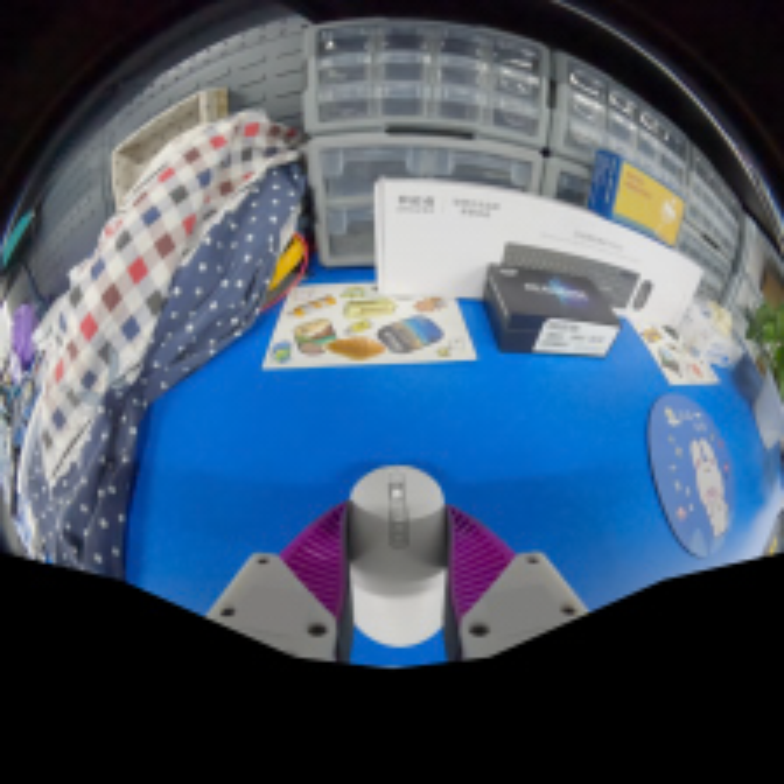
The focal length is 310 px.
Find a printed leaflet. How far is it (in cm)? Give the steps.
Position in the image: (369, 330)
Edge pixels: (276, 328), (465, 319)
Span in pixels = √((465 − 276)² + (328 − 319)²) = 189 px
Actual span ≈ 21.0 cm
Depth = focal length × actual span ÷ span in pixels = 310 × 21.0 ÷ 189 = 34.4 cm
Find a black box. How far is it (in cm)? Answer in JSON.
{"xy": [554, 299], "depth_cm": 27.4}
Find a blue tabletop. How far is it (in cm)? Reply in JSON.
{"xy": [526, 421], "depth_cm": 24.3}
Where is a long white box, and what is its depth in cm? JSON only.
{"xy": [491, 229], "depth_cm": 28.0}
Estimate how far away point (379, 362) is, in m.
0.286
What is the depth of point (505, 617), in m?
0.064
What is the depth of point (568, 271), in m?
0.307
